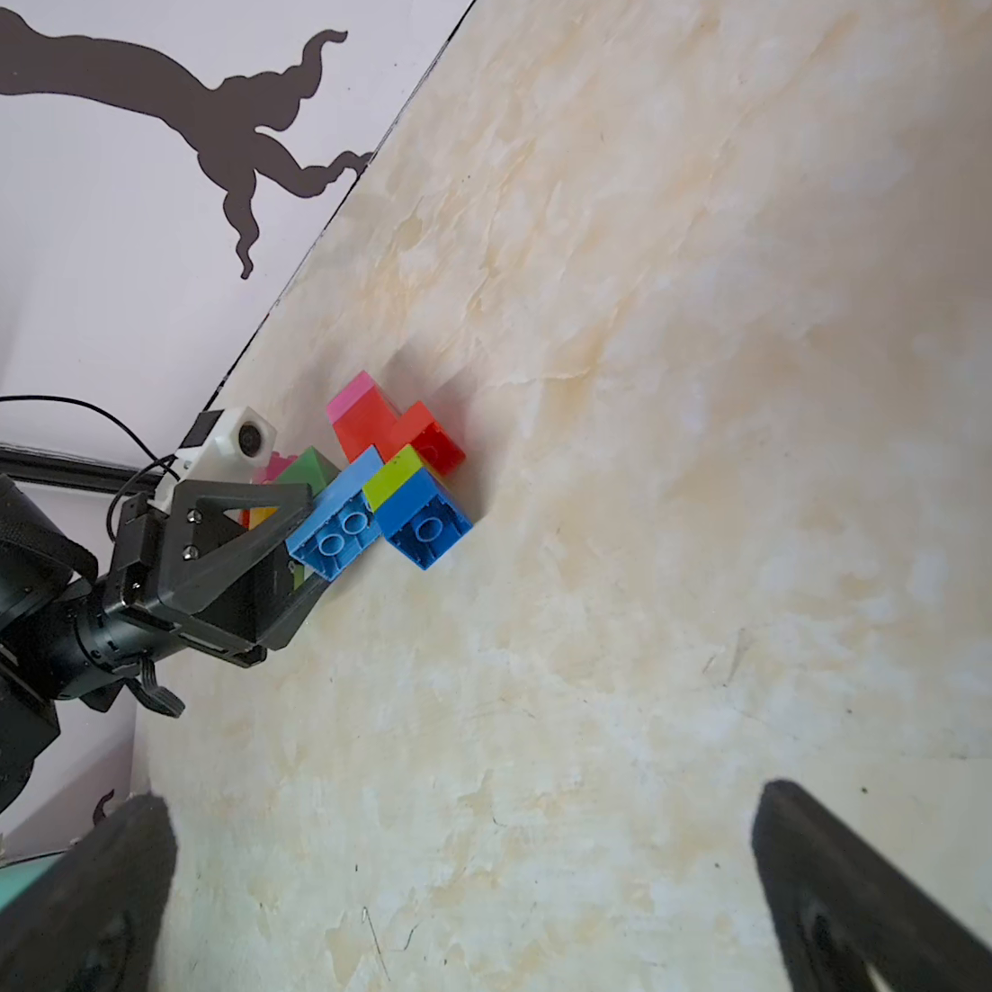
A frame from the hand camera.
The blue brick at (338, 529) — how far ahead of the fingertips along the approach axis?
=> The blue brick at (338, 529) is 208 mm ahead.
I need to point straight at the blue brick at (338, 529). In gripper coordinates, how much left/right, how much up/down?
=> You'd move 68 mm to the left and 74 mm down.
